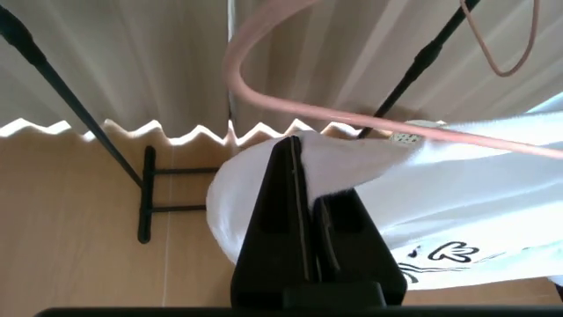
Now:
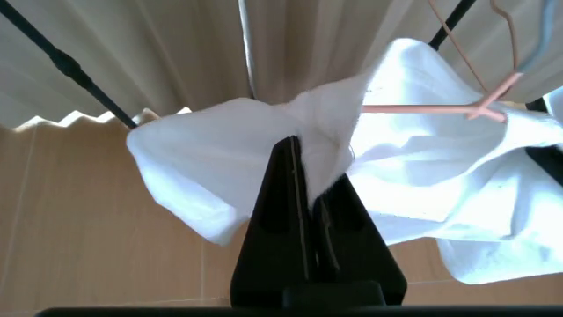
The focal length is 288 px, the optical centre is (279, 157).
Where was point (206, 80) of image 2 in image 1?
[182, 89]
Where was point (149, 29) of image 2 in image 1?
[123, 22]
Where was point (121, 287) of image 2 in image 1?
out of view
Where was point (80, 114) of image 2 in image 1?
[26, 123]
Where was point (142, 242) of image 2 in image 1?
[88, 275]
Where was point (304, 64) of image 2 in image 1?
[290, 78]
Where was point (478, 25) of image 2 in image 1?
[457, 52]
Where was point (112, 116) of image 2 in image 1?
[66, 127]
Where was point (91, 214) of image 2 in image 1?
[25, 240]
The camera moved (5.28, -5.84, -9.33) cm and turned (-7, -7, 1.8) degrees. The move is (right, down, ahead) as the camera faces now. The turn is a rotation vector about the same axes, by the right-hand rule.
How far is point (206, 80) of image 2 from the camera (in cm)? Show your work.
In image 1: (182, 89)
Lens distortion: small
Without the rotation = (182, 89) rotated by (7, 7, -1.8) degrees = (214, 56)
Disparity in y = 56 − 80 = -24 px
Pixels from centre = 56 − 157 = -101 px
Depth = (focal length × move down − pixels from centre × move ahead) ÷ disparity = (288 × (-5.84) − (-101) × (-9.33)) ÷ (-24) = (-1681.92 − 942.33) ÷ (-24) = -2624.25 ÷ (-24) = 109.3 cm
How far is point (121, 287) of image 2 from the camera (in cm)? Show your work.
In image 1: out of view, so can't triangulate
Depth by eye ≈ 117.0 cm
